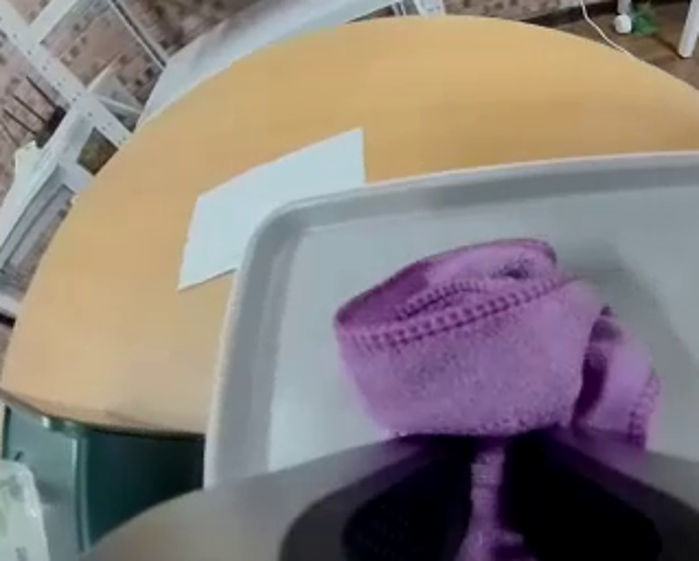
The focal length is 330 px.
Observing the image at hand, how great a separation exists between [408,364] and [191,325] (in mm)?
185

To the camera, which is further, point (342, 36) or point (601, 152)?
point (342, 36)

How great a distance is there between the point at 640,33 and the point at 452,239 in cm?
192.8

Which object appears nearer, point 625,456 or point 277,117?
point 625,456

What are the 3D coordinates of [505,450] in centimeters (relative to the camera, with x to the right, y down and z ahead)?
(4.3, 5.2, 8.5)

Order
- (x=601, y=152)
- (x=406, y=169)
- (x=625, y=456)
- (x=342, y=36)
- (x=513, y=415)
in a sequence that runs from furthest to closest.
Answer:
(x=342, y=36), (x=406, y=169), (x=601, y=152), (x=513, y=415), (x=625, y=456)

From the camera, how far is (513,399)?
78 millimetres

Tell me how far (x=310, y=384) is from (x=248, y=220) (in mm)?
135

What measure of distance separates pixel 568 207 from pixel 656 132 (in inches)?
3.69

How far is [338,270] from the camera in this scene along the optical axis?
0.536 ft

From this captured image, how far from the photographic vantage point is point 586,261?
0.107 meters

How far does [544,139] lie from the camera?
0.156 m

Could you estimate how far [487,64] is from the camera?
0.205 meters

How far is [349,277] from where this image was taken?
159 millimetres

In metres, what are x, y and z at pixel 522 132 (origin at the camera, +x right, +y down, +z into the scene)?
(0.096, -0.090, 0.165)

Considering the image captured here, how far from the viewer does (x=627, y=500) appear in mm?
41

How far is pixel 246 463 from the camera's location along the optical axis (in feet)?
0.467

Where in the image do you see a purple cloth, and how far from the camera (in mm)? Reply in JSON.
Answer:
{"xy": [489, 347], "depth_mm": 79}
